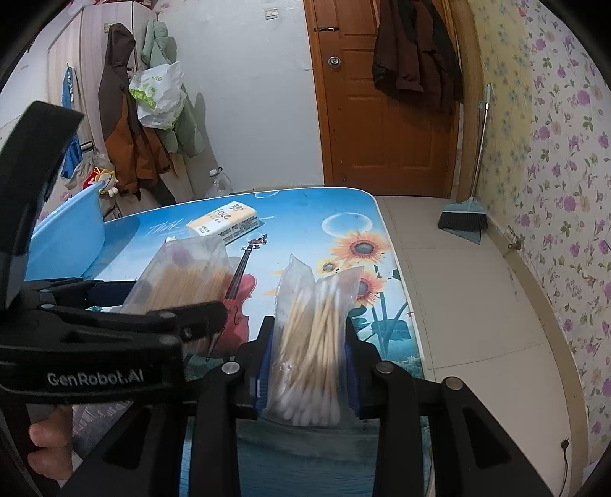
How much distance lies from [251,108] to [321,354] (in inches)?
59.28

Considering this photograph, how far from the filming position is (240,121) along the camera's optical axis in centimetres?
124.4

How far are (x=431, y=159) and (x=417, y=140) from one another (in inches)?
6.50

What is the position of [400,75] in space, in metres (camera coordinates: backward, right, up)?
(-0.814, 0.468, 0.928)

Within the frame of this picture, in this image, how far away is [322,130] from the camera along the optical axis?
1.244 m

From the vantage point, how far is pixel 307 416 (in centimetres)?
8.2

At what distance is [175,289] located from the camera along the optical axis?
0.139 m

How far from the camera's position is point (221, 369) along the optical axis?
0.073 meters

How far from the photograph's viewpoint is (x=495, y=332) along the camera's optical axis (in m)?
0.626

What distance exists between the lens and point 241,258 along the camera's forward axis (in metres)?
0.200

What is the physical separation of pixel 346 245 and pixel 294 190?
0.480 ft

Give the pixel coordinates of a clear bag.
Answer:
(311, 344)

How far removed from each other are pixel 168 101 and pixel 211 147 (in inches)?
23.11

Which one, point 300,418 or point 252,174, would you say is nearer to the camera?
point 300,418

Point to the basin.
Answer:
(68, 237)

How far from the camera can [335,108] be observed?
3.765 ft

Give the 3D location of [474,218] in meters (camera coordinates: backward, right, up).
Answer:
(-1.007, 0.910, 0.238)

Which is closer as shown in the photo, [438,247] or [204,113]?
[438,247]
